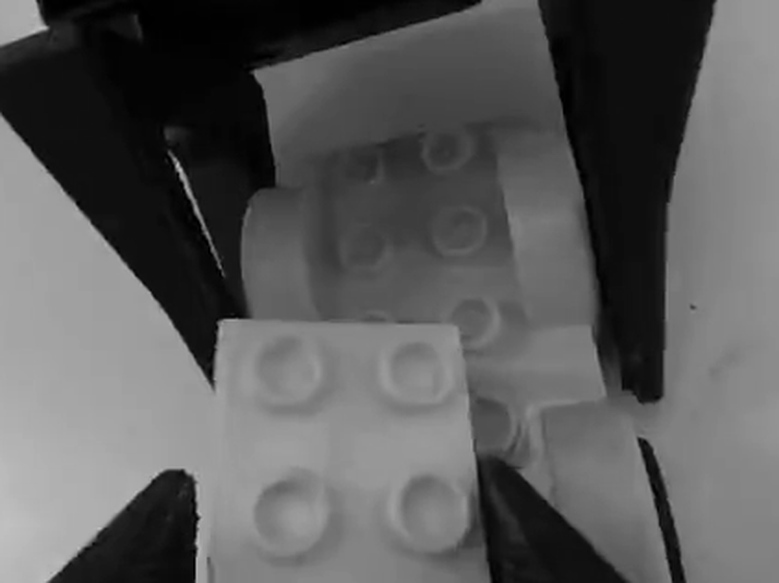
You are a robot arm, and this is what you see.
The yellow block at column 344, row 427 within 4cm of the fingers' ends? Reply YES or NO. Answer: YES
